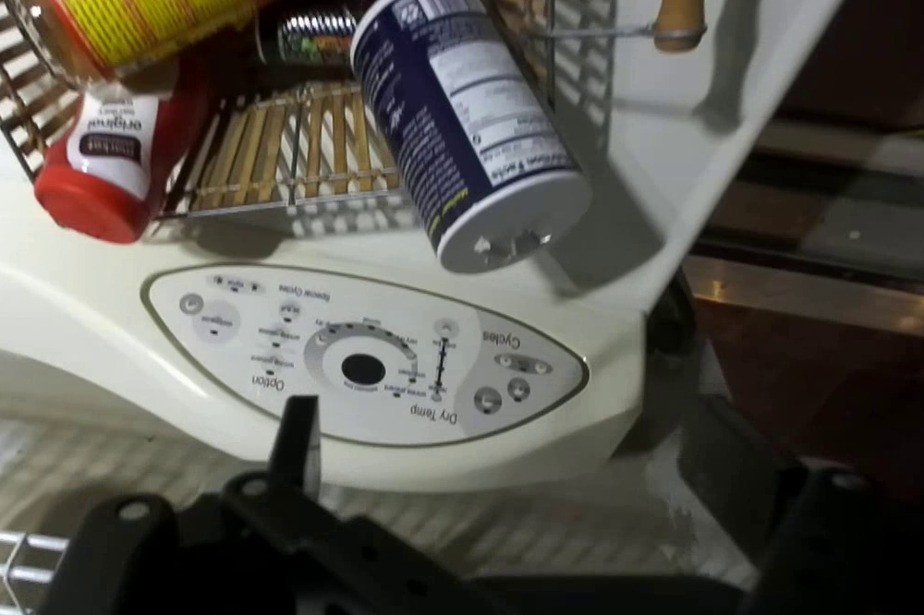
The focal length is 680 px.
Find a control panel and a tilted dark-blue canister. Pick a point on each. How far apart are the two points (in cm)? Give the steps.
Control panel: at (364, 355), depth: about 53.6 cm
Tilted dark-blue canister: at (468, 124), depth: about 32.5 cm
Offset across the image: about 12.8 cm
Depth offset = 53.6 - 32.5 = 21.1 cm
Total distance = sqrt(offset across the image^2 + depth offset^2) = sqrt(12.8^2 + 21.1^2) = 24.7 cm
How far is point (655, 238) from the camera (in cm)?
54.7
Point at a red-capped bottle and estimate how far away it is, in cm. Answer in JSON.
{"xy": [117, 152], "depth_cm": 39.0}
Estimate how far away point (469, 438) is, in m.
0.524
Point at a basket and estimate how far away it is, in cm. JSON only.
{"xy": [298, 148], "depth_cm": 43.8}
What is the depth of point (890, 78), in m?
1.414
